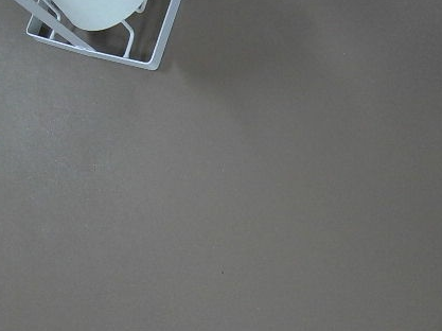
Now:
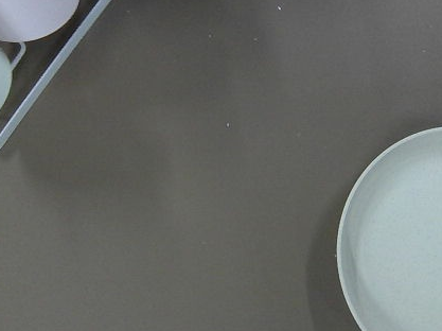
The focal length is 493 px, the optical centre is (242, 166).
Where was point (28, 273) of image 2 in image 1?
[213, 161]
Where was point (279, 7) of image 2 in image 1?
out of view
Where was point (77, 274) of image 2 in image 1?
[258, 148]
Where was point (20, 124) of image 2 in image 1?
[169, 38]
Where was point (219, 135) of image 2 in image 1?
out of view
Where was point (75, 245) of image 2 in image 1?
[248, 123]
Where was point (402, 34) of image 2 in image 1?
out of view
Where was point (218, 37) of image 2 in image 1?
out of view
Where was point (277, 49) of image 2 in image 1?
out of view
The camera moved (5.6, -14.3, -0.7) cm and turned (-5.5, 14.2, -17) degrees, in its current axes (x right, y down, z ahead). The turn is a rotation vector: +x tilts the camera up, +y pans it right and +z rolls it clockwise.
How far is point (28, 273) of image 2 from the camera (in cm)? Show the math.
Same point in image 1: (213, 161)
Lens distortion: small
With the camera's turn undone = (213, 161) rotated by (5.5, -14.2, 17) degrees = (97, 85)
Shift in y = 85 - 273 = -188 px
Pixels from centre = 85 - 166 = -81 px
Depth = (focal length × move down - pixels from centre × move ahead) / shift = (493 × (-14.3) - (-81) × (-0.7)) / (-188) = (-7049.9 - 56.7) / (-188) = -7106.6 / (-188) = 37.8 cm
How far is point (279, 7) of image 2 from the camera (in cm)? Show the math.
Same point in image 1: out of view, so can't triangulate
Depth by eye ≈ 41.8 cm
